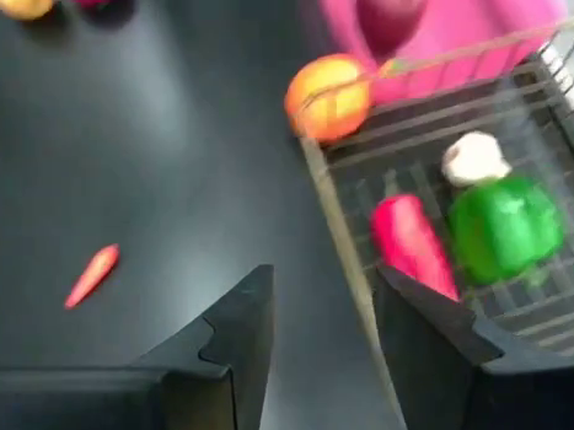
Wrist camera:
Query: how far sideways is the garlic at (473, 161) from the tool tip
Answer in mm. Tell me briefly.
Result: Estimate: 143 mm to the right.
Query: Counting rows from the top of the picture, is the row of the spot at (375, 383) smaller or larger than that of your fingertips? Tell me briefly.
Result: The row number is larger for the spot at (375, 383).
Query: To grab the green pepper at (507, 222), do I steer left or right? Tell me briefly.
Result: It's right for the green pepper at (507, 222).
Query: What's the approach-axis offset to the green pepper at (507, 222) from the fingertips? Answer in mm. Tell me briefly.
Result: Around 179 mm to go.
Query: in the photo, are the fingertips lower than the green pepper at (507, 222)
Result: Yes.
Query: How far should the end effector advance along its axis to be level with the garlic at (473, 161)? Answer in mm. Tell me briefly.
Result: Roughly 246 mm ahead of the tips.
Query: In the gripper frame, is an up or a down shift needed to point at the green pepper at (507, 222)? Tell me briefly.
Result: It's down in the gripper's frame.
